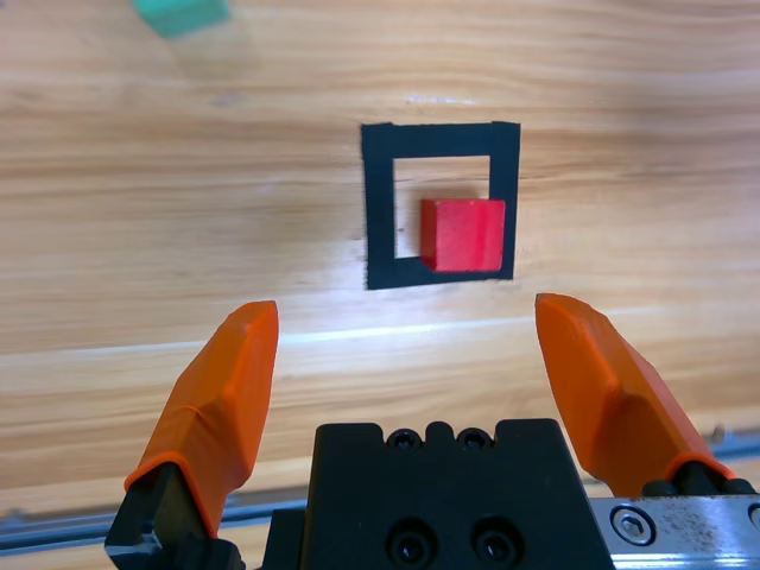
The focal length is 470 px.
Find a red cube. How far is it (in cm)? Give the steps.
Position in the image: (460, 230)
Edges: (463, 200), (463, 271)
Size in pixels = 271 − 200 = 71 px
True size ≈ 4.1 cm
Distance = focal length × true size / size in pixels = 470 × 4.1 / 71 = 27.1 cm
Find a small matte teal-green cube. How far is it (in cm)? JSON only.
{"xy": [172, 24], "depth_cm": 23.8}
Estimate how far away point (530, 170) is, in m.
0.304
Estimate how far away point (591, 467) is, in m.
0.108
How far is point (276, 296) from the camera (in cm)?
29.8
